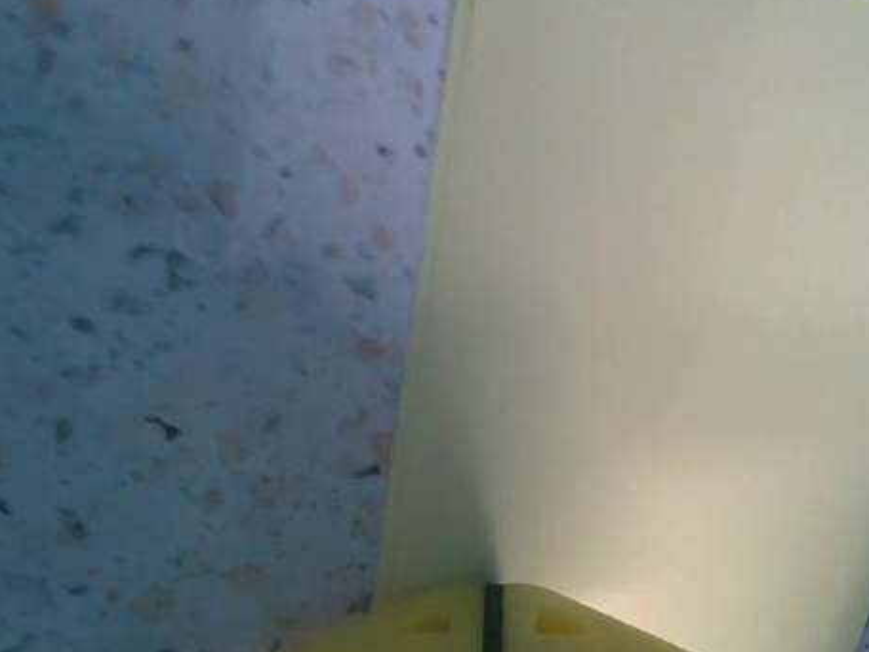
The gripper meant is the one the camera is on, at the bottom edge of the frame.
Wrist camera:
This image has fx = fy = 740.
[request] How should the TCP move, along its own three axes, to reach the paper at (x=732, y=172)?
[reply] Move 0.029 m right, 0.051 m up and 0.024 m forward.
